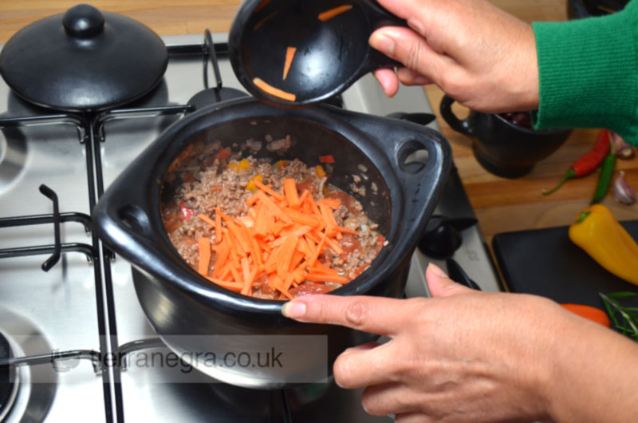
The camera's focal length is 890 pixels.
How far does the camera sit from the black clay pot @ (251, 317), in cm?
Maybe 57.8 cm.
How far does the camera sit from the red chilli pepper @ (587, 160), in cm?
Maybe 88.8 cm.
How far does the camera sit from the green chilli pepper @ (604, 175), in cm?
Maybe 88.5 cm.
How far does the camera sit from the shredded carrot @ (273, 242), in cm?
Maybe 69.0 cm.
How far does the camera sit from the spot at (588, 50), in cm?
Maybe 66.1 cm.
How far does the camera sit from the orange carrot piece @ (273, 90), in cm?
Maybe 63.7 cm.
